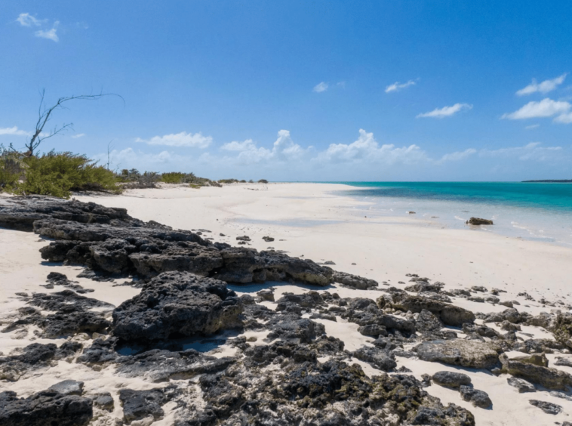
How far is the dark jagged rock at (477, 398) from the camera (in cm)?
310.2
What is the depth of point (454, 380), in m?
3.35
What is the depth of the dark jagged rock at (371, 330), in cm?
438.7
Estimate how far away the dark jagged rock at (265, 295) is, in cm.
548.0
